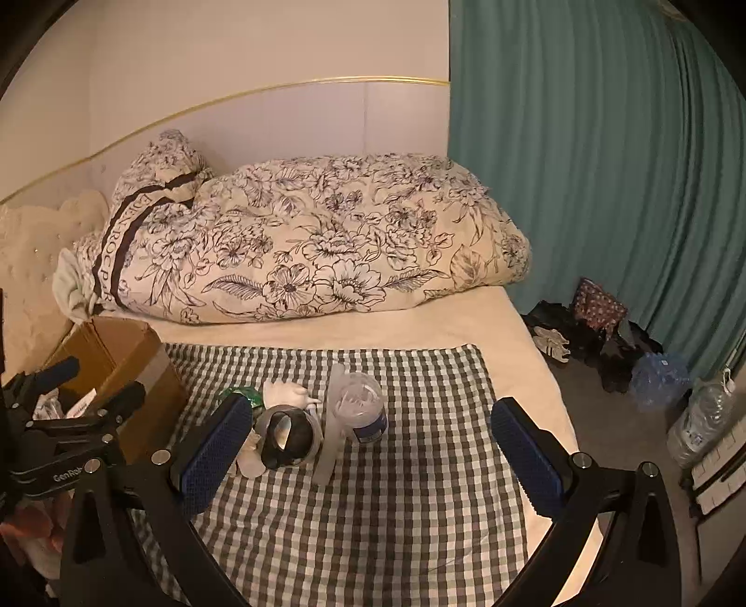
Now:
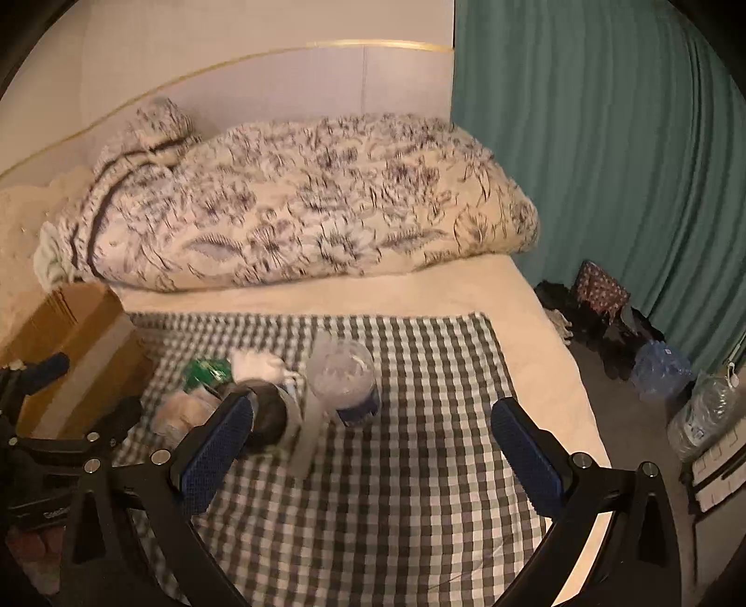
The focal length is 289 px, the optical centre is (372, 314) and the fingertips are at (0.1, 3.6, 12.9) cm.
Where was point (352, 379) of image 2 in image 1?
[365, 404]
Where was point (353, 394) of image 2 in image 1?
[365, 416]
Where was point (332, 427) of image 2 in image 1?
[348, 443]
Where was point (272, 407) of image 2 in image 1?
[300, 428]
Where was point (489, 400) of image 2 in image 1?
[477, 418]
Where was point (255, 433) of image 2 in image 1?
[286, 449]
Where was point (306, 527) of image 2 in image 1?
[328, 523]
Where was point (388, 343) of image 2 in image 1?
[393, 373]
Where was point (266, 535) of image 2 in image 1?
[296, 530]
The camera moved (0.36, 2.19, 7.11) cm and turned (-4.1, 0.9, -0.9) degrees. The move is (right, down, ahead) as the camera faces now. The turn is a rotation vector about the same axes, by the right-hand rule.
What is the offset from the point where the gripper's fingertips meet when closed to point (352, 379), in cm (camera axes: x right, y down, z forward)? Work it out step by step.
Same point in image 1: (365, 404)
Lens distortion: small
With the camera's turn undone = (365, 404) rotated by (4.1, -0.9, 0.9) degrees = (359, 382)
Disparity in x = 359 − 352 = 7 px, too small to triangulate
Estimated depth ≈ 25.2 cm
Right of the camera = (x − centre x) × depth / focal length = (352 − 372) × 25.2 / 289 = -1.7 cm
Down from the camera = (y − centre y) × depth / focal length = (379 − 314) × 25.2 / 289 = 5.7 cm
Offset = (right, down, depth) − fingertips = (-1.7, 5.7, 25.2) − (0.1, 3.6, 12.9) = (-1.8, 2.1, 12.3) cm
Would closing now pinch that exact spot? no
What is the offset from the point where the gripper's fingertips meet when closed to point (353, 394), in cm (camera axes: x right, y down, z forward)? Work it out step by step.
Same point in image 1: (365, 416)
Lens distortion: small
With the camera's turn undone = (365, 416) rotated by (4.1, -0.9, 0.9) degrees = (359, 393)
Disparity in x = 359 − 353 = 6 px, too small to triangulate
Estimated depth ≈ 24.9 cm
Right of the camera ≈ -1.7 cm
Down from the camera ≈ 7.1 cm
Offset = (right, down, depth) − fingertips = (-1.7, 7.1, 24.9) − (0.1, 3.6, 12.9) = (-1.8, 3.5, 12.0) cm
Would closing now pinch that exact spot? no
